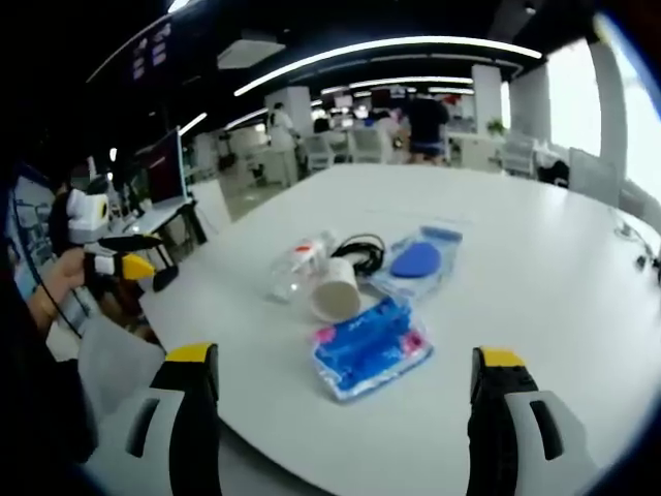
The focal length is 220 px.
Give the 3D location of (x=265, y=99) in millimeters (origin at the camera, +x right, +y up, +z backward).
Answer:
(-1963, 3930, -4410)

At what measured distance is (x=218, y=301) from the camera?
1.216 feet

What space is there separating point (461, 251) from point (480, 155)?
2.950m

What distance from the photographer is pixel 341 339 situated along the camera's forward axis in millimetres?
267

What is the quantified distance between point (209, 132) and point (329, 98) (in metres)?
3.499

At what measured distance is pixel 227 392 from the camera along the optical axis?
215 millimetres

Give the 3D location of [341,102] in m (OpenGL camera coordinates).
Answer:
(-0.009, 2.445, -2.996)

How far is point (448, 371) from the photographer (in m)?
0.207

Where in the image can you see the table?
[537, 269]

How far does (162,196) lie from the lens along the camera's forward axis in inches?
22.51

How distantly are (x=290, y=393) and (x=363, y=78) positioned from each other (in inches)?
248.13

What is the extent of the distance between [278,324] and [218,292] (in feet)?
0.586

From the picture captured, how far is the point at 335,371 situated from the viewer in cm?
21.7

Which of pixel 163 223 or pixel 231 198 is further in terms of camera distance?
pixel 231 198

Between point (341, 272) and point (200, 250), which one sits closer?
point (341, 272)

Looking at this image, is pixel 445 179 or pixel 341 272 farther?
pixel 445 179

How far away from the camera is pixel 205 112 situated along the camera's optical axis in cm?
397.0

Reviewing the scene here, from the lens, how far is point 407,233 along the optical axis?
18.66 inches
